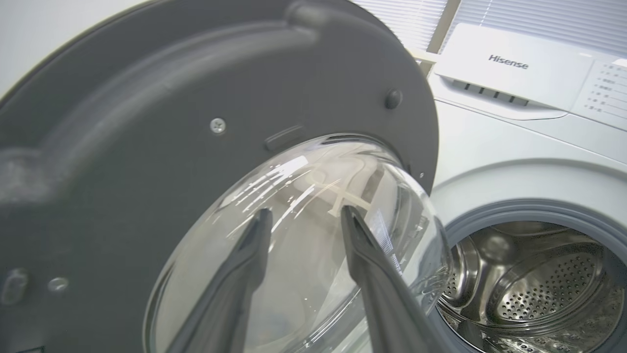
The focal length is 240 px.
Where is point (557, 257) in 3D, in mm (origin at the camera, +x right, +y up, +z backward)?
(561, -196, -528)

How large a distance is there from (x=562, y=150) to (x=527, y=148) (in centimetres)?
3.7

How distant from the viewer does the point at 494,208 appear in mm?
346

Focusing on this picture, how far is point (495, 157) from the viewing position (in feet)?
1.119

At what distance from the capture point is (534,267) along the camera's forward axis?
1.825 ft

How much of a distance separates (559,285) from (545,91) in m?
0.501

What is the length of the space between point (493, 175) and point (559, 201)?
8.2 cm

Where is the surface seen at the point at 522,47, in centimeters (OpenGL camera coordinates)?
(29.7, 17.6, -32.8)

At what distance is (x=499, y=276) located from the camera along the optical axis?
0.597 meters

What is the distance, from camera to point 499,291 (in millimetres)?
598

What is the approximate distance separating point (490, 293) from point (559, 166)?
464 mm

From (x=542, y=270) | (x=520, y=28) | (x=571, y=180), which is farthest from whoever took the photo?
(x=542, y=270)

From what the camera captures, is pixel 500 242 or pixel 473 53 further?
pixel 500 242

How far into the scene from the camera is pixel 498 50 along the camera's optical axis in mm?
343

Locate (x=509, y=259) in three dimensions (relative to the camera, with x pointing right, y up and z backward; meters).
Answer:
(0.487, -0.218, -0.584)

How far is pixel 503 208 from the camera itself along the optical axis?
0.340 metres

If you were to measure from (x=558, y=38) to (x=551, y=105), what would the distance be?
110 mm

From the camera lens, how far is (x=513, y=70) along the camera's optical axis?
1.085ft

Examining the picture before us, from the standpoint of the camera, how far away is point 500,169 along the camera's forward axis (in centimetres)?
34.0

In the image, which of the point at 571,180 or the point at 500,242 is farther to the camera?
the point at 500,242

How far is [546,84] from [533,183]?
0.441ft

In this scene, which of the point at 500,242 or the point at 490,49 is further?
the point at 500,242

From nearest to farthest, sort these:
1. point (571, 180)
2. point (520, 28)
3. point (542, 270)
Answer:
point (571, 180) < point (520, 28) < point (542, 270)
